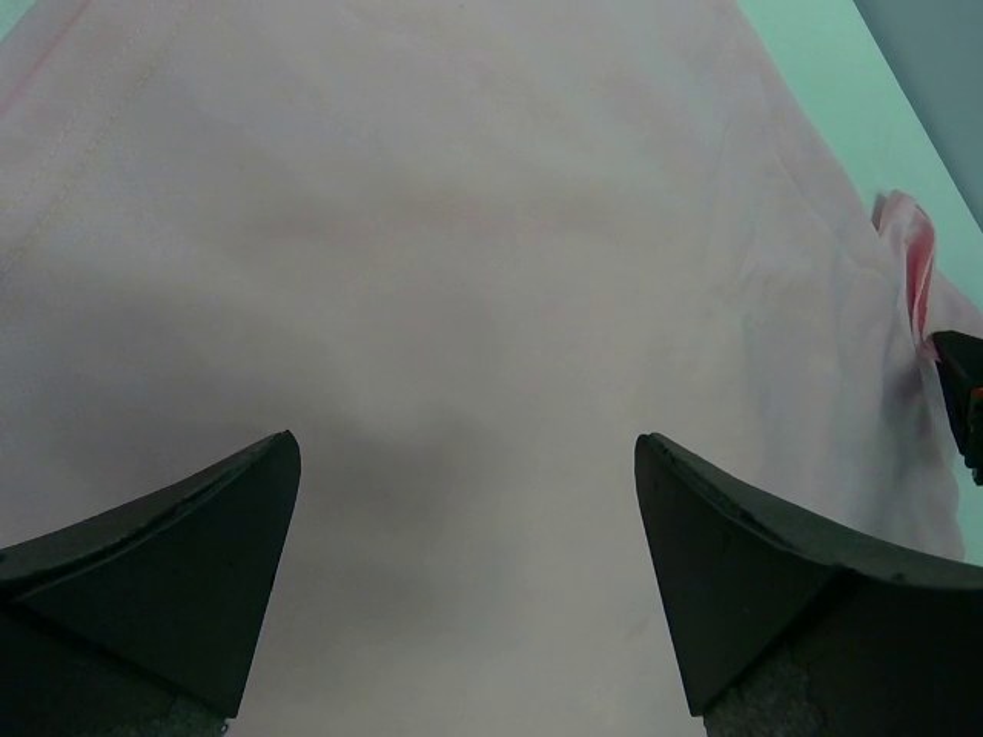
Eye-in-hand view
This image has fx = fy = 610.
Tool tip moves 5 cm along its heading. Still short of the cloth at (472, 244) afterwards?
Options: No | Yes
Yes

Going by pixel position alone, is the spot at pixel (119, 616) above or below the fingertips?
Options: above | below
below

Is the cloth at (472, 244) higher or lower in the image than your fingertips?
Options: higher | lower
higher

